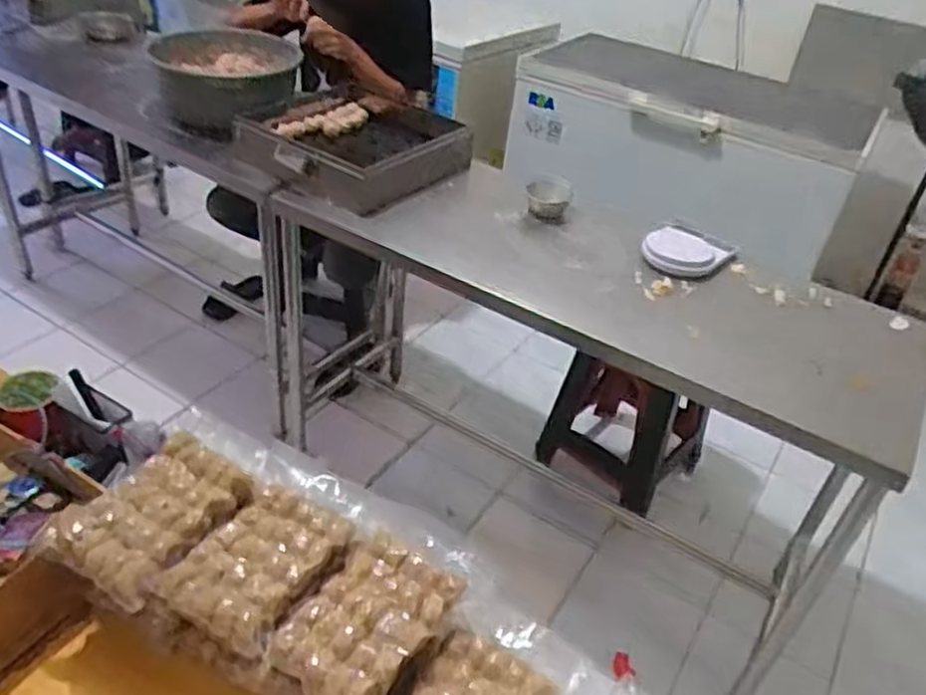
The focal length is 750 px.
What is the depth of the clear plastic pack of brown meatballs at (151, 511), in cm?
86.2
